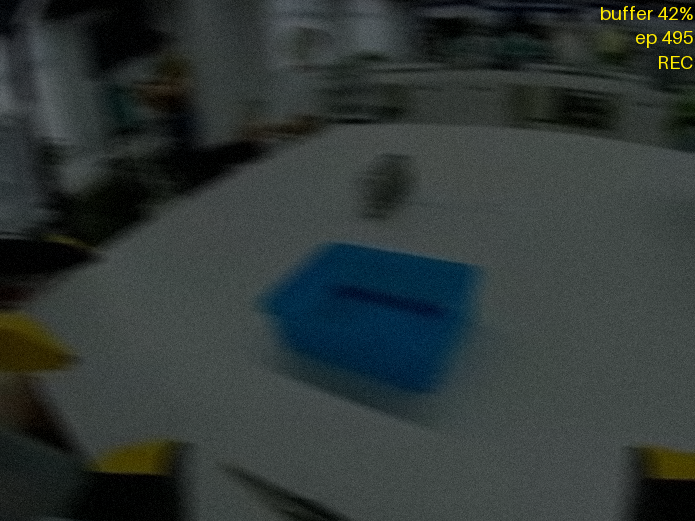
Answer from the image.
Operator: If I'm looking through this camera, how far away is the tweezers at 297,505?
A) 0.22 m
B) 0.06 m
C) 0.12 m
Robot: A
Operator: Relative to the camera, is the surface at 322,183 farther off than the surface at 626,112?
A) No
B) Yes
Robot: A
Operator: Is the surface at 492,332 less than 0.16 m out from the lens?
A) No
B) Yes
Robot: A
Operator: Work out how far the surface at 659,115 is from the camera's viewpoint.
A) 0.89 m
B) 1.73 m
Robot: B
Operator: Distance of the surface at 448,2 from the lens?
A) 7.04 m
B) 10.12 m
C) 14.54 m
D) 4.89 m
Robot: D
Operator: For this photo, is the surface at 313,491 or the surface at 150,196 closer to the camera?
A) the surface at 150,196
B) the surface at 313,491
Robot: B
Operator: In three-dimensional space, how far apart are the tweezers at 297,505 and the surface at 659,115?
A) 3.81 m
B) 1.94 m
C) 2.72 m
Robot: C
